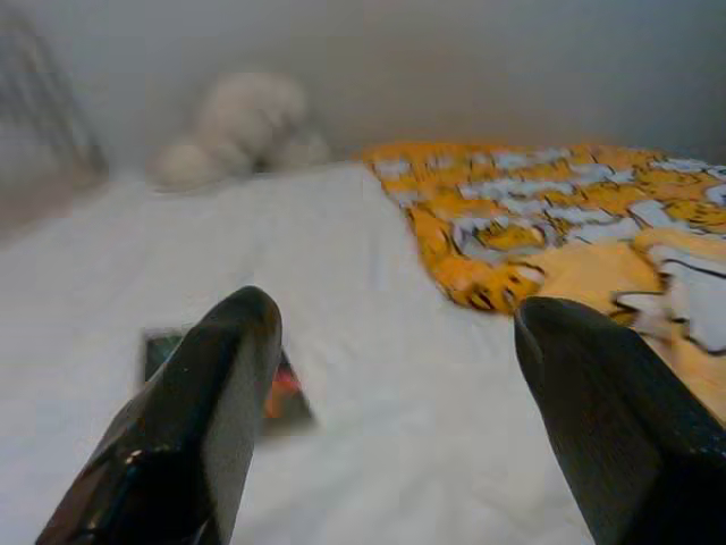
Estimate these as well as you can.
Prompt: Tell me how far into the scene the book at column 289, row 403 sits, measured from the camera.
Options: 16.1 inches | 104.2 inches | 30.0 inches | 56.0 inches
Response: 16.1 inches

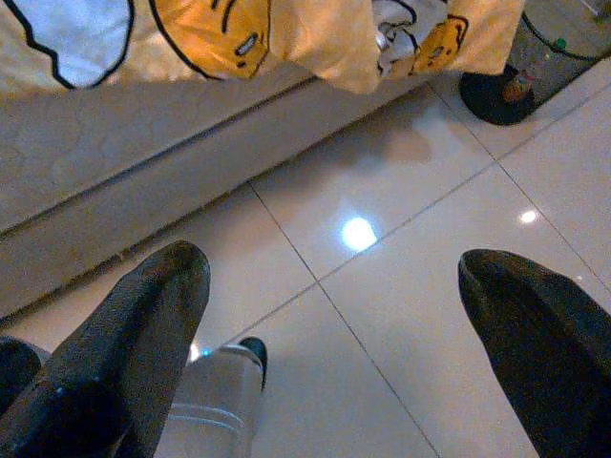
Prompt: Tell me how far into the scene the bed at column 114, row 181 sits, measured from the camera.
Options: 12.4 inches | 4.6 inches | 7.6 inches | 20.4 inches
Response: 20.4 inches

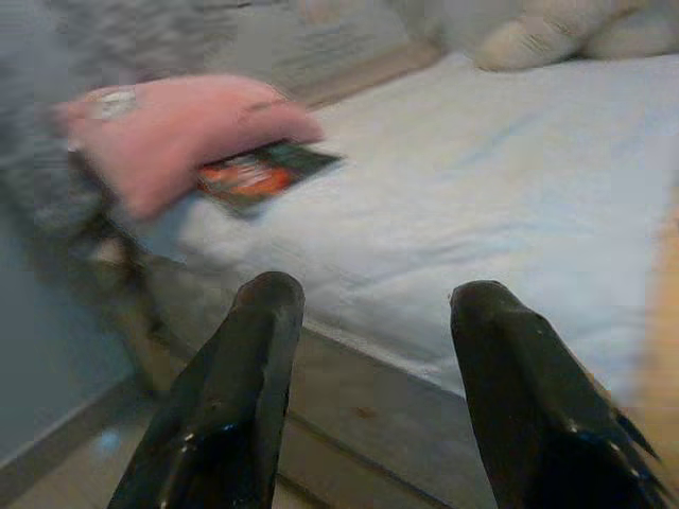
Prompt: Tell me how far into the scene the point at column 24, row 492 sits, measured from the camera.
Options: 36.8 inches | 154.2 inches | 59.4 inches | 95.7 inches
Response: 36.8 inches

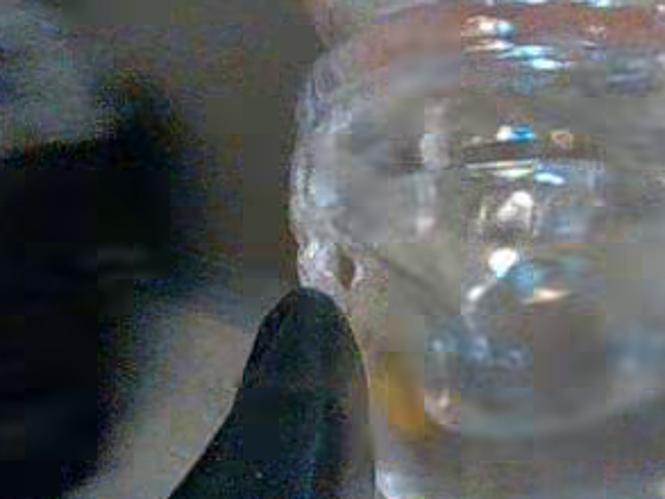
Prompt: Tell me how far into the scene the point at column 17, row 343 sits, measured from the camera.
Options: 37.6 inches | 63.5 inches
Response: 37.6 inches

